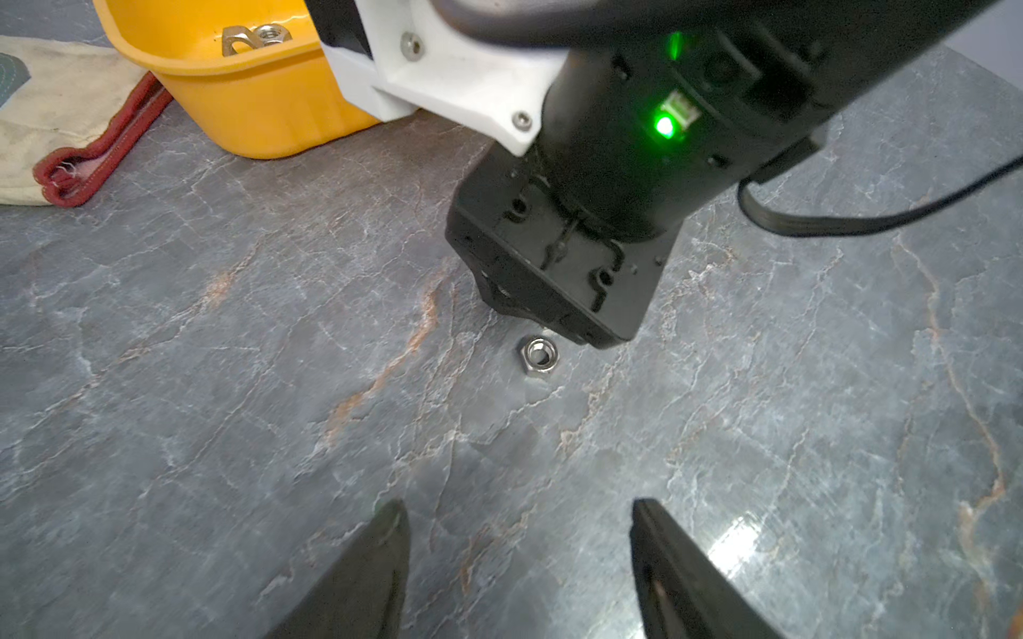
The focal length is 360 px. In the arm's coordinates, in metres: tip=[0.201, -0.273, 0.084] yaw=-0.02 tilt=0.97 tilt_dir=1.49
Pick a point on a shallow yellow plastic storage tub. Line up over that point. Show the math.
Shallow yellow plastic storage tub: at (264, 100)
Where the gripper would land: (501, 520)
Gap right in the image ≈ -0.136 m
Gap up in the image ≈ 0.187 m
Image right, in the arm's axes = (cos(yaw), sin(yaw)) = (cos(-0.02), sin(-0.02)) = (1.000, -0.020)
Image up, in the arm's axes = (-sin(yaw), cos(yaw)) = (0.020, 1.000)
Move = gap right · image right + gap up · image up = -0.136 · (1.000, -0.020) + 0.187 · (0.020, 1.000) = (-0.132, 0.190) m
Target = tip + move = (0.201, -0.273) + (-0.132, 0.190) = (0.069, -0.083) m
Distance to move = √((-0.132)² + 0.190²) = 0.231 m
Lined up before the move (within 0.02 m)? 0.231 ≥ 0.02, so no
